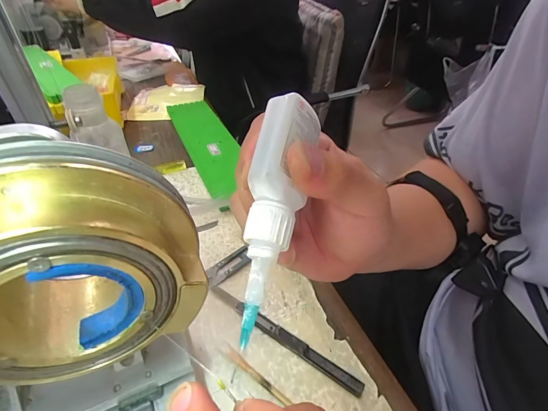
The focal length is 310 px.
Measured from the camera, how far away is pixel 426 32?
5.147 ft

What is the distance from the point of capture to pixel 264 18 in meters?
0.75

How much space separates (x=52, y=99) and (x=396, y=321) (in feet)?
1.82

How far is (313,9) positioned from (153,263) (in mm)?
1047

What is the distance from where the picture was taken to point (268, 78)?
2.926 ft

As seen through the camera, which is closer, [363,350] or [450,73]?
[363,350]

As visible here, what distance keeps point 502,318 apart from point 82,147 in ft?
1.05

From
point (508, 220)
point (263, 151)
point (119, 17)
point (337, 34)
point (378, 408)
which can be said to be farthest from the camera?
point (337, 34)

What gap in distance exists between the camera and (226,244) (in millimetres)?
363

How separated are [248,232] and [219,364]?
169 millimetres

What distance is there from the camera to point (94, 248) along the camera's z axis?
4.71 inches

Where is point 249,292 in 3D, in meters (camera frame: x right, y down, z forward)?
(-0.010, 0.037, 0.134)

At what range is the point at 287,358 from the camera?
0.866ft

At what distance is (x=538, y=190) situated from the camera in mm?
249

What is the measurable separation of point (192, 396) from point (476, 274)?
0.27 meters

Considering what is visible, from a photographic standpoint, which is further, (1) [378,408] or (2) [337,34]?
(2) [337,34]

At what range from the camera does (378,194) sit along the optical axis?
16.3cm

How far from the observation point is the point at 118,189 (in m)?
0.13

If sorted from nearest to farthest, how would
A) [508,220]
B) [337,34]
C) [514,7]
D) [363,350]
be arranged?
[363,350] < [508,220] < [337,34] < [514,7]

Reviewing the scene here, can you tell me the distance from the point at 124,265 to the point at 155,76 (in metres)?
0.77

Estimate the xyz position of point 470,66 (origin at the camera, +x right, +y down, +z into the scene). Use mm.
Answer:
(873, -617, 1400)

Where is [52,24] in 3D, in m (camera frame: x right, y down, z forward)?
(-0.539, -0.441, 0.763)

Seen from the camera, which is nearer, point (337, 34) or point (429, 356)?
point (429, 356)
